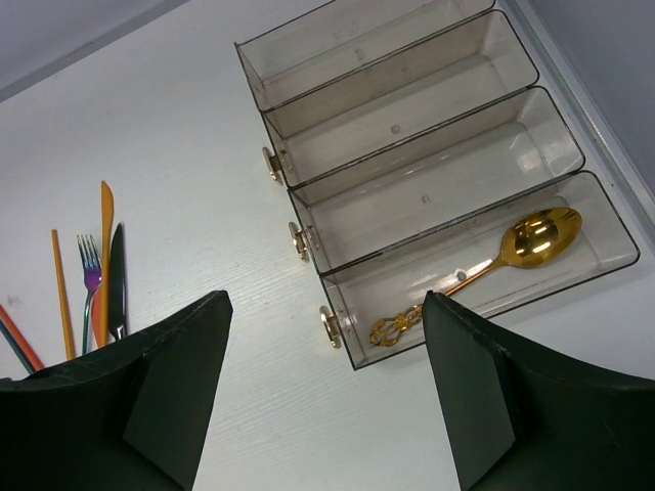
The estimated distance from the spot at (347, 397) to the black knife near (117, 276) is 27.2 centimeters.
Out of the orange knife near (105, 256) and the gold spoon near (481, 271), closest to the camera is the gold spoon.
Looking through the camera, the black knife near (117, 276) is about 43.0 centimeters away.
